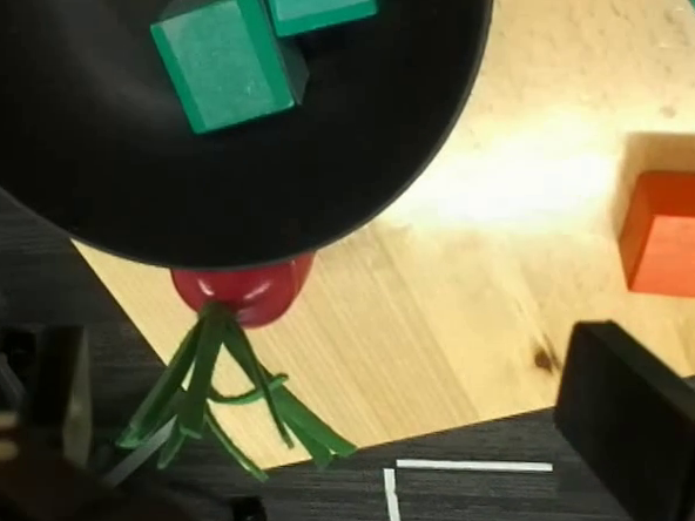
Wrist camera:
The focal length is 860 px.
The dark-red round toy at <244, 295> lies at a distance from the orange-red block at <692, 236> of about 14.8 cm.
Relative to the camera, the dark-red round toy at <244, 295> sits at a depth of 31.2 cm.
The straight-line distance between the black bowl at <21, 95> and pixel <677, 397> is 23.1 cm.
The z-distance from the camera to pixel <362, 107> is 29.3 cm.
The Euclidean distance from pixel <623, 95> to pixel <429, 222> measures 7.9 cm.
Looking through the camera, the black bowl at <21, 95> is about 28.6 cm away.
